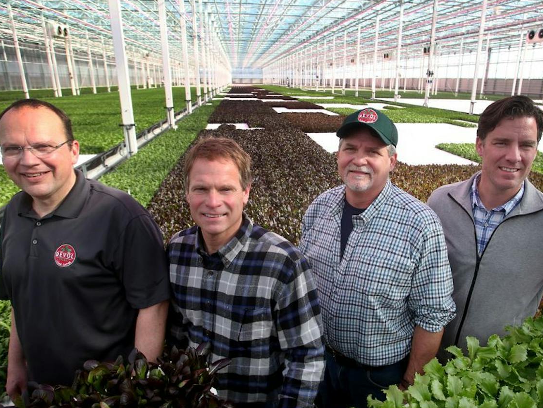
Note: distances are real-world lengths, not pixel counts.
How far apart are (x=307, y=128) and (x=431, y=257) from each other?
49.9 ft

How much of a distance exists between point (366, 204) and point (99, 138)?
1261 cm

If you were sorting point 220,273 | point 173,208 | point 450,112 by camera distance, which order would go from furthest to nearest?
point 450,112 → point 173,208 → point 220,273

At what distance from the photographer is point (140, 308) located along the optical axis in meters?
1.91

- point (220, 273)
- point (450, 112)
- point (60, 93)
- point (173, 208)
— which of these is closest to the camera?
point (220, 273)

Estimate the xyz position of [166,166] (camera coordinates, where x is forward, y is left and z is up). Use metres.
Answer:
(9.21, 2.39, 0.85)

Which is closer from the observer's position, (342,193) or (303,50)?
(342,193)

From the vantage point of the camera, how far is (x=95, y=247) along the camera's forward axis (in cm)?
189

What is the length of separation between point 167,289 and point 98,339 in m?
0.45

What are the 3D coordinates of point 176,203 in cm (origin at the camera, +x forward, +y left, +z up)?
(590, 139, 1)

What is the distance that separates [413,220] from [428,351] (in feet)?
2.49

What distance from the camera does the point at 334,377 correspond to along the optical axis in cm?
248

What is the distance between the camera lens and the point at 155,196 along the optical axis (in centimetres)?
657

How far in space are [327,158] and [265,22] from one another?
35.5m

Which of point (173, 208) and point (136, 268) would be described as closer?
point (136, 268)

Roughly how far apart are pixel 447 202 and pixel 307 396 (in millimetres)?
1495

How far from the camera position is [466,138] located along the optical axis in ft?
52.4

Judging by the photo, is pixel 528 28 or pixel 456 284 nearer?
pixel 456 284

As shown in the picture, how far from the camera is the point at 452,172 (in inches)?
346

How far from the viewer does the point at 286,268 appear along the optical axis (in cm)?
176

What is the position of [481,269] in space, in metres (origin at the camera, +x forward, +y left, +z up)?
(2.28, -1.22, -0.38)

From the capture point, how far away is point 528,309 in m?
2.34

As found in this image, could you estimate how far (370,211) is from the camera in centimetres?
226
